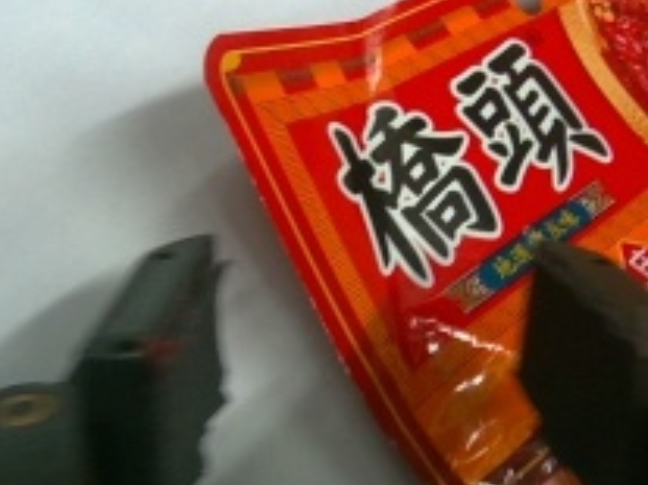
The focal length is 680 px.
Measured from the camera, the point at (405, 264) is 12 centimeters away.
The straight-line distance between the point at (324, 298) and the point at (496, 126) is 6 centimeters.
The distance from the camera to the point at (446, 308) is 12 centimeters.
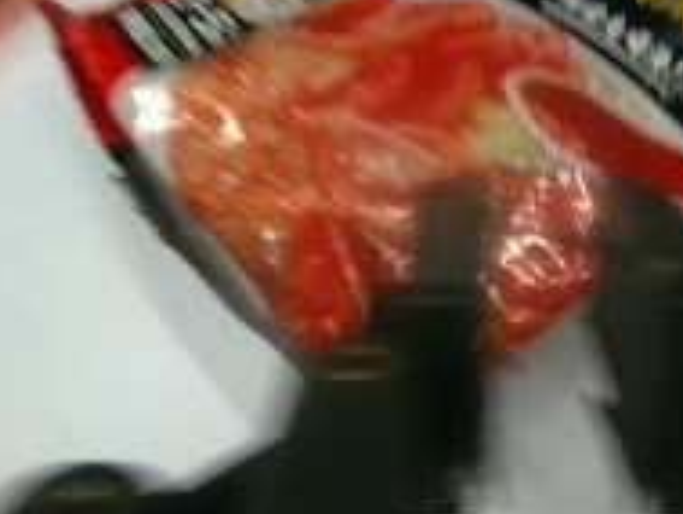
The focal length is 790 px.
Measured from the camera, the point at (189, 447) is 18 centimeters away.
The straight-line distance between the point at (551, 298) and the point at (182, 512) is 9 centimeters.
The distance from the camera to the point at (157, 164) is 18 centimeters.
